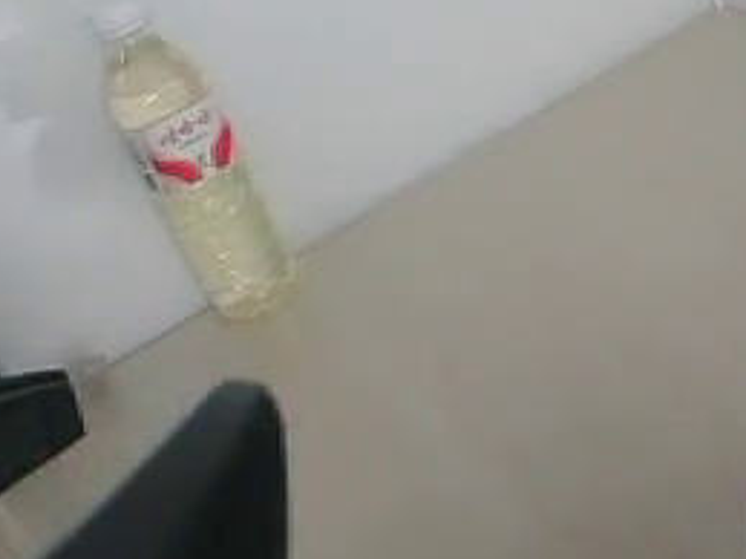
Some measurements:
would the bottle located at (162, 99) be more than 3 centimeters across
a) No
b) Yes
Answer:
b)
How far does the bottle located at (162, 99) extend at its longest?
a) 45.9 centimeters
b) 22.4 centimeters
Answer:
b)
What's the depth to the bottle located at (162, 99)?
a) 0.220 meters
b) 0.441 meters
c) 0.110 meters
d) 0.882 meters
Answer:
d)
